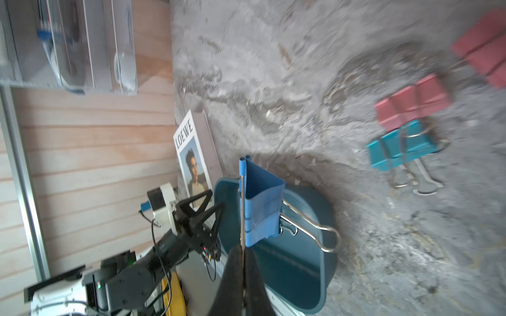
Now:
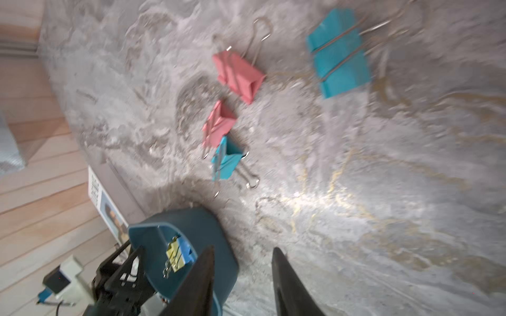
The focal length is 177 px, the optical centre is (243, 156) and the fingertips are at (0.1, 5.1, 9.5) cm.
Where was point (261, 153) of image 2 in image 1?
[471, 156]
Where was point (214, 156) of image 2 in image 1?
[377, 140]
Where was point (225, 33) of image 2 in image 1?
out of view
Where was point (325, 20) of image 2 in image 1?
out of view
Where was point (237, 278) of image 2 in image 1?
[331, 280]
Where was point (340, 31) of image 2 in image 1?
out of view
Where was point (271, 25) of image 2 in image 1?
out of view
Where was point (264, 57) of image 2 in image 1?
out of view
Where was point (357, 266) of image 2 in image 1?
out of view
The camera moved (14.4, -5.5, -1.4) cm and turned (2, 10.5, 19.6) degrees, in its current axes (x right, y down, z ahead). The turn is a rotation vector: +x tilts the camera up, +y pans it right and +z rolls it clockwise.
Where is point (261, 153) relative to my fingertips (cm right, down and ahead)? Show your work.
Match in image 1: (471, 156)
Lens distortion: small
Without the rotation = (471, 156) rotated by (-2, -10.5, -19.6) degrees = (391, 104)
Parallax in x = 391 - 261 = 130 px
Pixels from centre = 391 - 243 = 148 px
Depth = (focal length * move right - pixels from centre * move ahead) / parallax = (177 * 14.4 - 148 * (-1.4)) / 130 = (2548.8 - (-207.2)) / 130 = 2756 / 130 = 21.2 cm
Right of the camera = (x - centre x) * depth / focal length = (261 - 243) * 21.2 / 177 = 2.2 cm
Down from the camera = (y - centre y) * depth / focal length = (153 - 156) * 21.2 / 177 = -0.4 cm
Offset = (right, down, depth) - fingertips = (2.2, -0.4, 21.2) - (0.1, 5.1, 9.5) = (2.1, -5.5, 11.7) cm
Between the fingers? no
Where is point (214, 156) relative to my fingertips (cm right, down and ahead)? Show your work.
Match in image 1: (377, 140)
Lens distortion: small
Without the rotation = (377, 140) rotated by (-2, -10.5, -19.6) degrees = (321, 113)
Parallax in x = 321 - 214 = 107 px
Pixels from centre = 321 - 243 = 78 px
Depth = (focal length * move right - pixels from centre * move ahead) / parallax = (177 * 14.4 - 78 * (-1.4)) / 107 = (2548.8 - (-109.2)) / 107 = 2658 / 107 = 24.8 cm
Right of the camera = (x - centre x) * depth / focal length = (214 - 243) * 24.8 / 177 = -4.1 cm
Down from the camera = (y - centre y) * depth / focal length = (156 - 156) * 24.8 / 177 = 0.0 cm
Offset = (right, down, depth) - fingertips = (-4.1, 0.0, 24.8) - (0.1, 5.1, 9.5) = (-4.2, -5.1, 15.3) cm
Between the fingers? no
